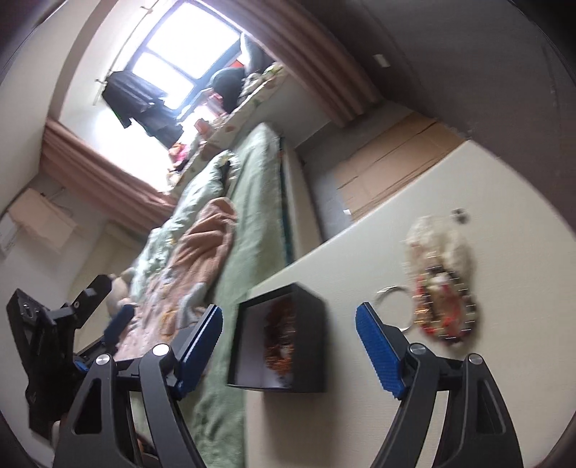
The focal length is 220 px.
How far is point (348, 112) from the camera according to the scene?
1.311 meters

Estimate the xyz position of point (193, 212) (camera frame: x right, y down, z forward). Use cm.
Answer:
(-38.3, -13.5, 83.9)

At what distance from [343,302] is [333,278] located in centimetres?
4.0

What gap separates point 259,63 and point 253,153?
1.048m

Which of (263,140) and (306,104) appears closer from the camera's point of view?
(263,140)

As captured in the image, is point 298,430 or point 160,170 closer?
point 298,430

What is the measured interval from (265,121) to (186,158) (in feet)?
3.688

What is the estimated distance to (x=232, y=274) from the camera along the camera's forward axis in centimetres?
49.0

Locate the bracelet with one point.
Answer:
[279, 334]

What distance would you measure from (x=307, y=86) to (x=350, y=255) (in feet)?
4.557

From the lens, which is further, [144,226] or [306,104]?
[144,226]

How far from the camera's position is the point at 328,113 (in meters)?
1.336

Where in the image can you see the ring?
(390, 293)

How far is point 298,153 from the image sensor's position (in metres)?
1.670

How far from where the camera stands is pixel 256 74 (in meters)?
1.360

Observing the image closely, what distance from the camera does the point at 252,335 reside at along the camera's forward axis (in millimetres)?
280

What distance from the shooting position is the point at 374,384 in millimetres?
168

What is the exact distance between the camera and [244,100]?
1.483 m

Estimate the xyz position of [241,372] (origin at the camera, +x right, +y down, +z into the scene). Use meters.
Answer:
(-0.057, 0.157, 0.240)
